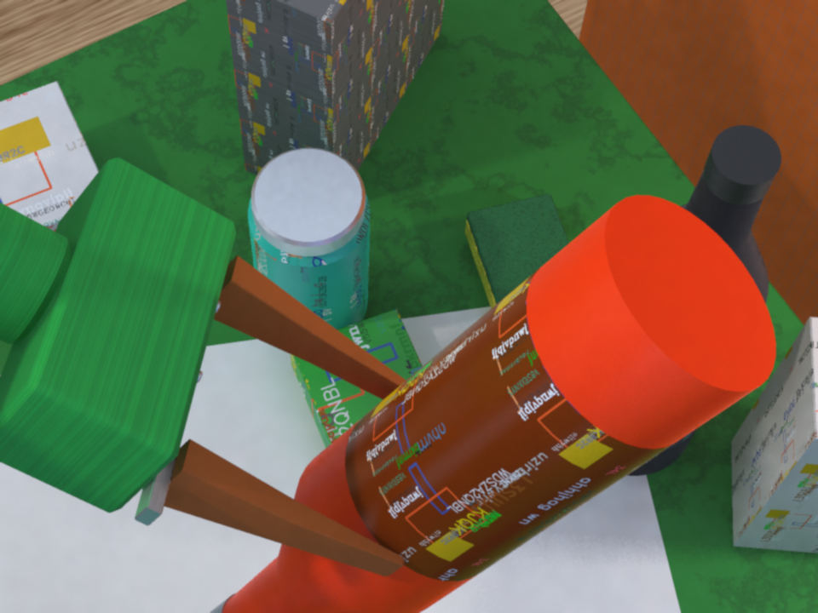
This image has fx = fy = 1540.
* **lens-to-spot at pixel column 199, row 146 distance:** 39.5 inches.
* **camera distance the spot at pixel column 576, row 124 minus the spot at pixel column 796, row 407:** 9.5 inches.
* **the jar near column 313, row 232 distance from lens:** 32.4 inches.
* **viewer distance to the spot at pixel column 439, row 468:** 21.4 inches.
* **3D distance between the jar near column 313, row 232 and the spot at pixel column 796, row 407:** 10.5 inches.
* **depth to the spot at pixel column 361, row 80:** 35.8 inches.
* **the spot at pixel column 439, row 468 / the spot at pixel column 199, row 146 distance:** 20.0 inches.
* **farther object (the spot at pixel column 342, row 438 | the spot at pixel column 13, row 76):** The spot at pixel column 13, row 76.
